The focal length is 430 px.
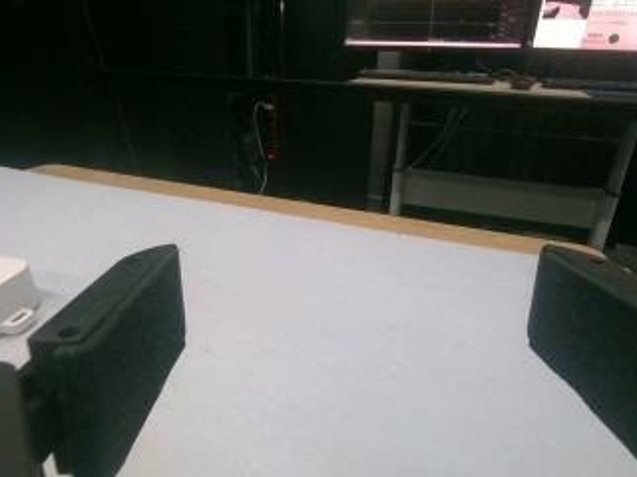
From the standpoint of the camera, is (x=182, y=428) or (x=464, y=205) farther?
(x=464, y=205)

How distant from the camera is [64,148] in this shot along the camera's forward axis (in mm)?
1511

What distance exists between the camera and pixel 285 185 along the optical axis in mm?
2295

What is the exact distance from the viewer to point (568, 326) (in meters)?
0.086

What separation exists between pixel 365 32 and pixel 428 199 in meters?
0.696

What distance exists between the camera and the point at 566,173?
1.917 metres

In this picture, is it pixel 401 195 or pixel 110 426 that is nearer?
pixel 110 426

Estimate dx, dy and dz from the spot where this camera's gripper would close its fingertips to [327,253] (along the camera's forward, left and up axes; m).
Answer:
(0.291, -0.002, -0.005)

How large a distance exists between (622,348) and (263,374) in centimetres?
19.8

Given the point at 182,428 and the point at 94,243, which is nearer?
the point at 182,428

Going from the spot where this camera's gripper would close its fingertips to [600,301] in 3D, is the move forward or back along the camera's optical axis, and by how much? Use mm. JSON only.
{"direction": "back", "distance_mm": 34}

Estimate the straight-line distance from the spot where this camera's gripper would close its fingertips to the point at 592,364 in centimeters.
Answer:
5.7

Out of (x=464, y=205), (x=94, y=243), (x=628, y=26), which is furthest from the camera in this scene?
(x=464, y=205)

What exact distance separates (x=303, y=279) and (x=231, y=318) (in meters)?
0.080

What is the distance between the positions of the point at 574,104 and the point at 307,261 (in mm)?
881

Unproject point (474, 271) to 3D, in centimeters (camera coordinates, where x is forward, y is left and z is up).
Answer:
(38.9, -13.9, -2.9)

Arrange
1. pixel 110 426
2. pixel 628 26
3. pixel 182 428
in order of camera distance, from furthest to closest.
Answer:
pixel 628 26 > pixel 182 428 > pixel 110 426

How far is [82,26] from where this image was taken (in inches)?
54.18

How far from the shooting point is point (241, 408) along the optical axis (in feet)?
0.720

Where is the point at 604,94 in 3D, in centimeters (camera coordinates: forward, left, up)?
(109.1, -71.3, 36.0)

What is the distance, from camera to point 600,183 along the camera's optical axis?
187.5 centimetres

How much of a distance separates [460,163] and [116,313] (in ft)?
7.125

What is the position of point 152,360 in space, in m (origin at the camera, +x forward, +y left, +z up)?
(0.079, 0.031, -0.023)

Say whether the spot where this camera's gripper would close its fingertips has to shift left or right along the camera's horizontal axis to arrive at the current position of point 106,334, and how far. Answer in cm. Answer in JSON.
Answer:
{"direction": "left", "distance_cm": 3.7}

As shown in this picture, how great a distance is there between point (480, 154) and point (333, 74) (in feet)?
2.571

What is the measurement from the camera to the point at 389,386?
242 millimetres

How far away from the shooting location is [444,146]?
6.846 feet
